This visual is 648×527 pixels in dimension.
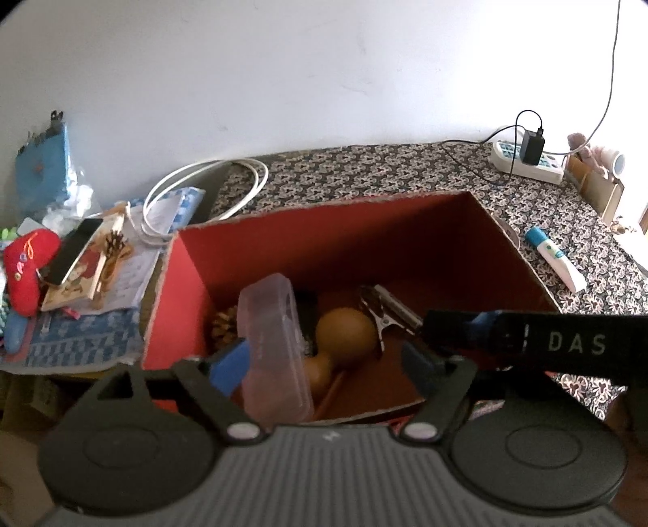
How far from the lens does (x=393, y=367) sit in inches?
10.96

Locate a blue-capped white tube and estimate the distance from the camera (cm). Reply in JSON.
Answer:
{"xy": [555, 259], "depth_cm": 34.2}

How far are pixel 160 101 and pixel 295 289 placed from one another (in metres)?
0.500

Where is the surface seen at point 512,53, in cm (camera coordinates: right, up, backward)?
(39.6, 47.9, -44.9)

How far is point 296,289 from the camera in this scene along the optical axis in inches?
12.93

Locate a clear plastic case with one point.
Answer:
(275, 344)

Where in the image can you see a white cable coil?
(202, 190)

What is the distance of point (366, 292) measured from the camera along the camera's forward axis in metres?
0.332

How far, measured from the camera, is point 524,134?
0.471 meters

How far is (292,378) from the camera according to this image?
0.229 m

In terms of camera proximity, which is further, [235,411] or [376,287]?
[376,287]

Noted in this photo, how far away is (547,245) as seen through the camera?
1.174 ft

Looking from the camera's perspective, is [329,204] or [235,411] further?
[329,204]

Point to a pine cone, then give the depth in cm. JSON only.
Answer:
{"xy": [224, 324], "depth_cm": 27.6}

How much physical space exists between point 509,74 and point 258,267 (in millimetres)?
673

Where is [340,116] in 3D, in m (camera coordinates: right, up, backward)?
(0.014, 0.313, -0.560)

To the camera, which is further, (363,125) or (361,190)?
(363,125)

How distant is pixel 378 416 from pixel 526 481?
11.2 cm

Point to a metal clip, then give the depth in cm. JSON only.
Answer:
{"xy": [384, 312], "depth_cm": 31.5}

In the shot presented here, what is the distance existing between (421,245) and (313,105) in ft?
1.310

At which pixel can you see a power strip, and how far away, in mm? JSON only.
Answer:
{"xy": [540, 173], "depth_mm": 491}

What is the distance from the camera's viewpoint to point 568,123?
1.857ft

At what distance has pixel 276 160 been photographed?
57.7 centimetres
